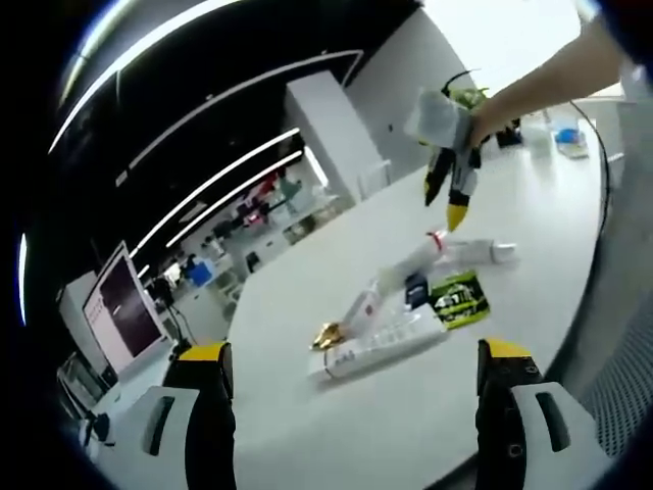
How much farther the gold cap at (327, 336) is than the sachet at (456, 298) from the camera: 3.3 inches.
How much farther point (267, 200) is than the white tube at (383, 347) from the camera: 168.9 inches.
How much farther point (415, 257) is than point (463, 307) from the camera: 5.2 inches.
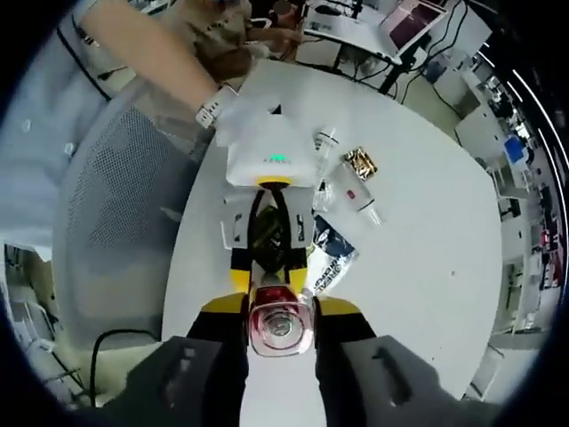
How much farther point (321, 80) is than the dark printed sachet at (329, 258) from the camera: 4.7 inches.
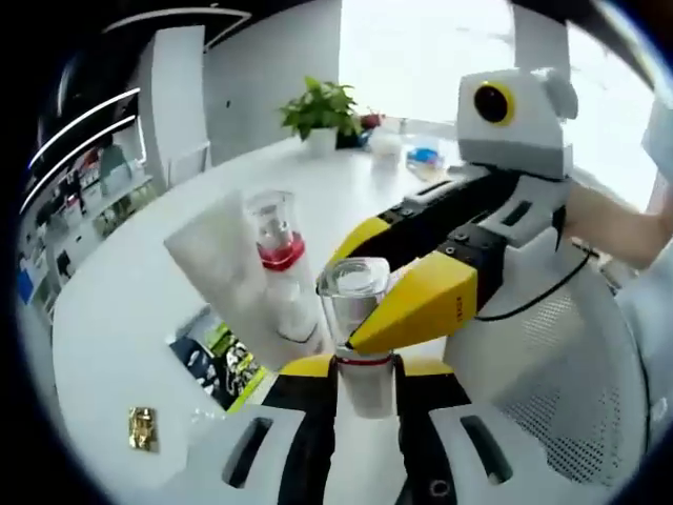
How much farther the potted plant at (319, 110) is than the printed leaflet at (216, 363) from the camera: 21.4 inches.
